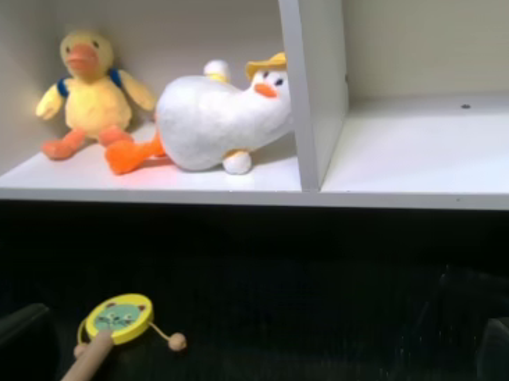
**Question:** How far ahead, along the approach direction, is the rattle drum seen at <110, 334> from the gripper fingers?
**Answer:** 6.4 inches

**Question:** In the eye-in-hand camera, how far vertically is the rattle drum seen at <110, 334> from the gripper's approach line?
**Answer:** down: 7.2 inches

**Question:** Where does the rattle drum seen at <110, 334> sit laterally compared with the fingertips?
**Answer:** left: 4.8 inches

